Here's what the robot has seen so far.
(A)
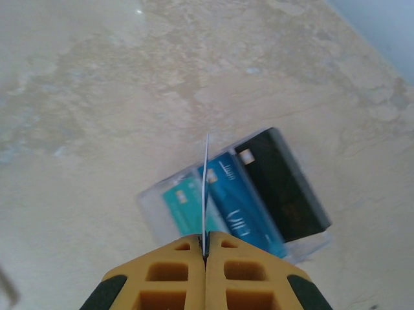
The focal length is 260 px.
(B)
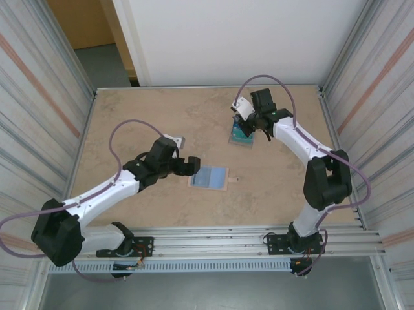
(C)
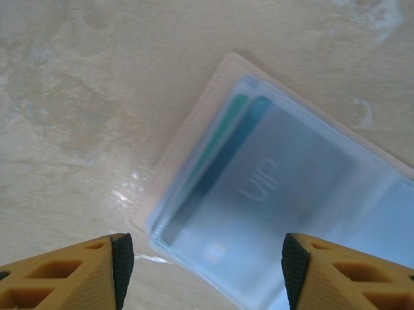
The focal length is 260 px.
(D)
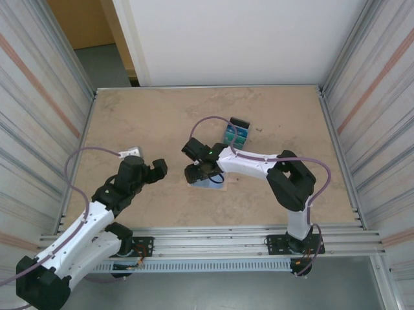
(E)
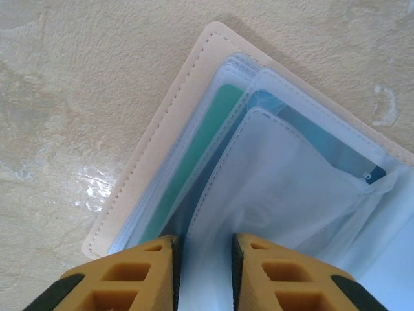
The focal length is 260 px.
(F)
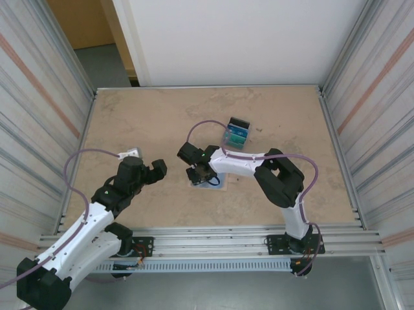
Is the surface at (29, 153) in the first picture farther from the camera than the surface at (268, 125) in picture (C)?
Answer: yep
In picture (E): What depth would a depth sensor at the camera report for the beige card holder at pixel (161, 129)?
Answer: 9.9 centimeters
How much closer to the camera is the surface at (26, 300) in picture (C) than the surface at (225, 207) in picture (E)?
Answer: 2.9 centimeters
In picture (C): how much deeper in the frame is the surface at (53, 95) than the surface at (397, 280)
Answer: 8.3 centimeters
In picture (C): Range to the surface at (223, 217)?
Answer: 12.3 centimeters
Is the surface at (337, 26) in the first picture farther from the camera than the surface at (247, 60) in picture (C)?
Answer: yep
